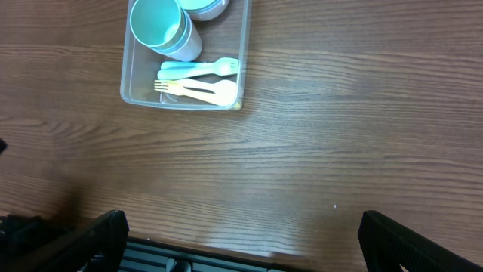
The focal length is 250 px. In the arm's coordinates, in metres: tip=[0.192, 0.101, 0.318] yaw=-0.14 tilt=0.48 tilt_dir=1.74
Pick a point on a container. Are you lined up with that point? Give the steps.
Container: pixel (225, 31)
Where the gripper would land: (270, 161)
Offset right in the image ≈ -0.084 m
Offset up in the image ≈ 0.235 m
Image right, in the arm's axes = (cos(yaw), sin(yaw)) = (cos(-0.14), sin(-0.14)) = (0.990, -0.140)
Image up, in the arm's axes = (-sin(yaw), cos(yaw)) = (0.140, 0.990)
Move = offset right × image right + offset up × image up = -0.084 × (0.990, -0.140) + 0.235 × (0.140, 0.990) = (-0.050, 0.244) m
New position = tip + move = (0.192, 0.101) + (-0.050, 0.244) = (0.142, 0.345) m
Length of the move = √((-0.050)² + 0.244²) = 0.249 m
Lined up (within 0.02 m)? 0.249 ≥ 0.02, so no
